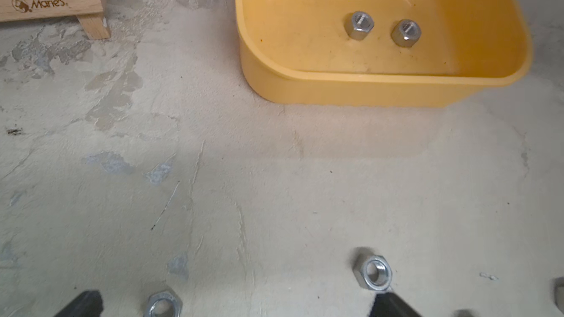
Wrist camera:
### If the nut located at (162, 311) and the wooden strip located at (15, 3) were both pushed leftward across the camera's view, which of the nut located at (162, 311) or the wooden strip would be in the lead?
The wooden strip.

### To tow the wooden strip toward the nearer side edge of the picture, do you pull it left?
Yes.

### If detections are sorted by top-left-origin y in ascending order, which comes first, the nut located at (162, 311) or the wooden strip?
The wooden strip.

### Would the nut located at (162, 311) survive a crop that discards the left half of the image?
No.

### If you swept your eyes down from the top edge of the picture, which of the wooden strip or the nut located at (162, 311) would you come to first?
The wooden strip.

